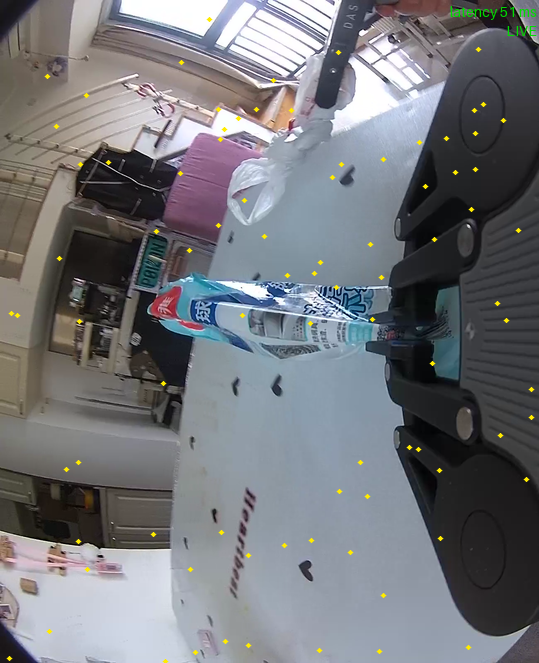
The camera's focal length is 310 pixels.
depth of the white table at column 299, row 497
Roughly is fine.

Around 292 mm

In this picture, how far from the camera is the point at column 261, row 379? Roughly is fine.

Around 393 mm

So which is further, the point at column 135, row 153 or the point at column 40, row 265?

The point at column 135, row 153

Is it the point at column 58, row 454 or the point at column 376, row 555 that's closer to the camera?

The point at column 376, row 555

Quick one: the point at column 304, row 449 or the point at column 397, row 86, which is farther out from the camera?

The point at column 397, row 86

